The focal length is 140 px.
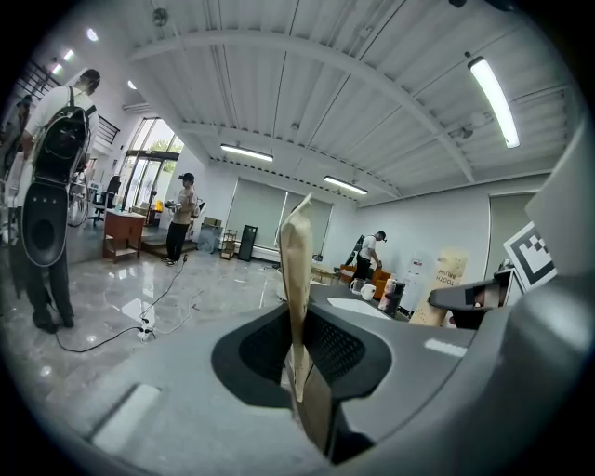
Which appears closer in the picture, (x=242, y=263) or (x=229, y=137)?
(x=229, y=137)

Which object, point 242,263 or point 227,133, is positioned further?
point 242,263

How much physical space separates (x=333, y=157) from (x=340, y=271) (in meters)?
3.283

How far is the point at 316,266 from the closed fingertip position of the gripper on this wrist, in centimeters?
344.9

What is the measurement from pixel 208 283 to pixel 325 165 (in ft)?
10.489

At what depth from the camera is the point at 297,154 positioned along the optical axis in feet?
8.994

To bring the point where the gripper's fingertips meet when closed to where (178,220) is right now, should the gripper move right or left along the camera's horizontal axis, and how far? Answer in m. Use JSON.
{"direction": "left", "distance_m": 2.055}

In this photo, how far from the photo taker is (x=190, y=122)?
6.899ft

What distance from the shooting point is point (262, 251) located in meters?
4.454

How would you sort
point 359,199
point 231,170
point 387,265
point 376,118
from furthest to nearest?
point 359,199, point 231,170, point 387,265, point 376,118

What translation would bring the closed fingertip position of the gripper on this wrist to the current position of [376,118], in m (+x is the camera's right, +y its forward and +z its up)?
(1.137, 1.361, 1.710)

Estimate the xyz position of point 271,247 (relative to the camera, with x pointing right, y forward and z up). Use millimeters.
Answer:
(-794, 4649, -398)

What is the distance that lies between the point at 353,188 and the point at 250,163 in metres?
3.092

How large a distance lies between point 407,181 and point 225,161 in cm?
528.2

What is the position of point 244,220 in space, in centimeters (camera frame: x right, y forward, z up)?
(-169.1, 444.4, 49.5)

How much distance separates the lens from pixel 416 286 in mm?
2243

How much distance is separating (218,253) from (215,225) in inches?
33.78

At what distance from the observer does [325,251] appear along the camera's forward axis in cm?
500.3

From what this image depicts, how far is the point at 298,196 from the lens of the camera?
15.544 ft

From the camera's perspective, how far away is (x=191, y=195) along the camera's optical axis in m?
2.034

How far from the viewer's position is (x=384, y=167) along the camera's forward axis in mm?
2567

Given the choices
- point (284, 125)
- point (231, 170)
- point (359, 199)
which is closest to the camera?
point (284, 125)

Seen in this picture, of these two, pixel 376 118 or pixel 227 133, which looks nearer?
pixel 376 118

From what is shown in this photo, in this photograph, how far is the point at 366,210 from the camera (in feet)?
15.698

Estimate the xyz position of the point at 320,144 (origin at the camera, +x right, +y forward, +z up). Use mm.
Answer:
(483, 2462, 1798)

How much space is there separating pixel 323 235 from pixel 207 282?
393.0 cm

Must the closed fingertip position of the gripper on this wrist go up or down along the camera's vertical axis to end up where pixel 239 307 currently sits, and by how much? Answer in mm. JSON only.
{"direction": "down", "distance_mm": 879}
